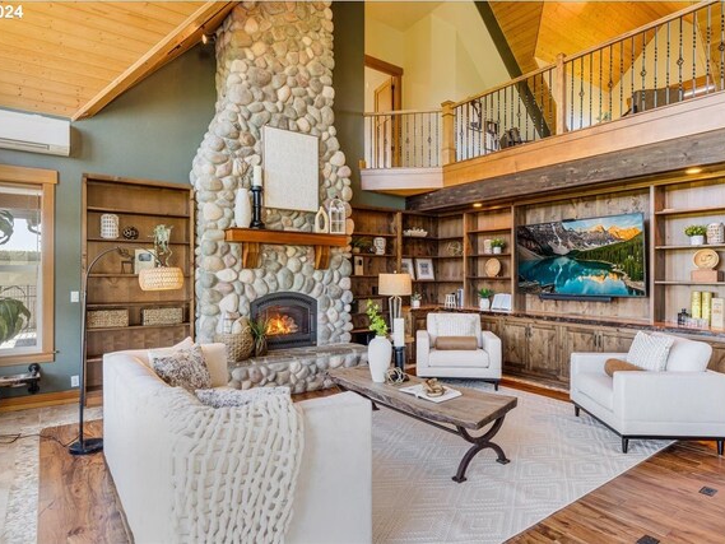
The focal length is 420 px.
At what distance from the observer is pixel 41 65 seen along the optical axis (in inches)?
152

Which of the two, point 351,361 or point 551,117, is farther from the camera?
point 551,117

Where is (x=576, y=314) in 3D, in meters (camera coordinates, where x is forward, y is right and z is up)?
(5.52, 2.83, -0.56)

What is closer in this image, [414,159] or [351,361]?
[351,361]

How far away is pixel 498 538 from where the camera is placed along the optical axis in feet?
7.12

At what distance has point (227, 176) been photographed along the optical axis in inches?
192

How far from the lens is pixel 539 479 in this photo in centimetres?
278

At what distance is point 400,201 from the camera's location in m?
6.81

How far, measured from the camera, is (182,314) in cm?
512

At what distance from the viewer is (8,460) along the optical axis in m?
3.14

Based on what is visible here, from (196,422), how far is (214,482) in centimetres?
21

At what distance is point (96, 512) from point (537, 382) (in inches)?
185

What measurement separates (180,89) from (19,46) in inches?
64.7

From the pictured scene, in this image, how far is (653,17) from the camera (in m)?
7.29

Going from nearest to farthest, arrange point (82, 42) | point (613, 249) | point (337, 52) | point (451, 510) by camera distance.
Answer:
point (451, 510), point (82, 42), point (613, 249), point (337, 52)

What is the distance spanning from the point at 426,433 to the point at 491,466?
702 millimetres

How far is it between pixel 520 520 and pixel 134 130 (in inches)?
204

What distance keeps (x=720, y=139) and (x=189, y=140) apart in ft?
17.8

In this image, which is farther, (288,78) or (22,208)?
(288,78)

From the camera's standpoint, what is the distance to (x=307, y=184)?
540cm

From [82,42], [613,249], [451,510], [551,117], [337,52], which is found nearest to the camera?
[451,510]

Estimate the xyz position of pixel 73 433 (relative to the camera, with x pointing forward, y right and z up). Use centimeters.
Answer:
(367, -247, -138)

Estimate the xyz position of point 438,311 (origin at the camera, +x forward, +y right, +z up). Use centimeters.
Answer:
(661, 120, -62)
